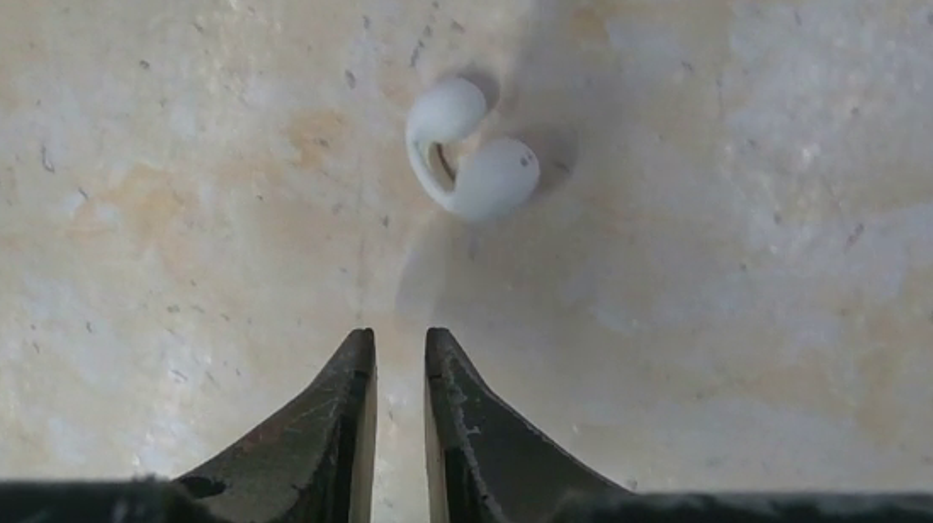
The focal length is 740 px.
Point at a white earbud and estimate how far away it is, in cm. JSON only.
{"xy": [497, 179], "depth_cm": 14.5}
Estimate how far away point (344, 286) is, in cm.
16.8
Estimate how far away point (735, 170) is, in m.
0.133
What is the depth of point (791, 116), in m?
0.127
